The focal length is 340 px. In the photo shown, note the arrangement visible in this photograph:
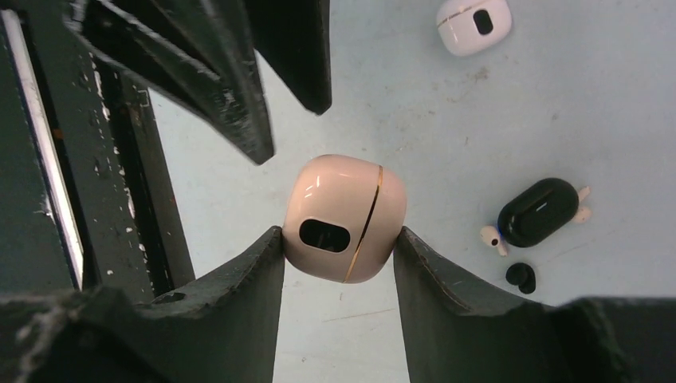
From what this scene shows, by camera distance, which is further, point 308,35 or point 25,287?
point 25,287

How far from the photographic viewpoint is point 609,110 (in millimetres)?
284

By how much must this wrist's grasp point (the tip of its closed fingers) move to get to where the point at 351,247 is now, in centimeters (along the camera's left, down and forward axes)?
(-0.5, 0.3, -2.2)

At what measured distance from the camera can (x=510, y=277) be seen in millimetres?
283

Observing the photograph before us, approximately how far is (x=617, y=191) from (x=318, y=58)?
0.28 m

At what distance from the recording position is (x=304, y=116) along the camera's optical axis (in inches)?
10.91

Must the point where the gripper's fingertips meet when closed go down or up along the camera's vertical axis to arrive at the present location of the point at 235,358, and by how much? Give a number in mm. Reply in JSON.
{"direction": "down", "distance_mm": 18}

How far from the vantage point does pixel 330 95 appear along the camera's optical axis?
0.588ft

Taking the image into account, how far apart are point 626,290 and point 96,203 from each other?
0.45 m

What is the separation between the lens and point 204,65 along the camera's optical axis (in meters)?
0.12

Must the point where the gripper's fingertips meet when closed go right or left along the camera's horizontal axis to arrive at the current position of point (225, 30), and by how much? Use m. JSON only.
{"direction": "left", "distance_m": 0.036}

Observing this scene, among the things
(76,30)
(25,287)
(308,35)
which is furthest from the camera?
(25,287)

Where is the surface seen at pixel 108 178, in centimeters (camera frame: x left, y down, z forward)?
(18.7, -1.1, 27.4)

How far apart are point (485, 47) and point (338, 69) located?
0.12m

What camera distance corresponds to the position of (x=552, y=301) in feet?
0.96

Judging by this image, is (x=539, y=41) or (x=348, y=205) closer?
(x=348, y=205)

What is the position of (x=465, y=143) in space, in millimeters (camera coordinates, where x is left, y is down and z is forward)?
(-102, -40, 282)

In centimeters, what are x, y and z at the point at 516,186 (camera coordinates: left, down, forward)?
(-14.7, -0.5, 28.6)

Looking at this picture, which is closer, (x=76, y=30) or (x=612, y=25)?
(x=76, y=30)

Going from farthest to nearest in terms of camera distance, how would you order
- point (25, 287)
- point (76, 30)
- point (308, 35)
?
point (25, 287), point (308, 35), point (76, 30)

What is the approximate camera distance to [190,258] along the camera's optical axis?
28.2 cm

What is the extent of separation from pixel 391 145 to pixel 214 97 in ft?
0.57

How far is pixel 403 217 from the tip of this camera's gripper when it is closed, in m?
0.03

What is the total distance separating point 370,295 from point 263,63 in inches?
8.21

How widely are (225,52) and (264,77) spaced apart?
16.7 cm

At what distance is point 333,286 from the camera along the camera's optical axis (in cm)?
28.6

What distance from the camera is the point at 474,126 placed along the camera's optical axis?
28.2 cm
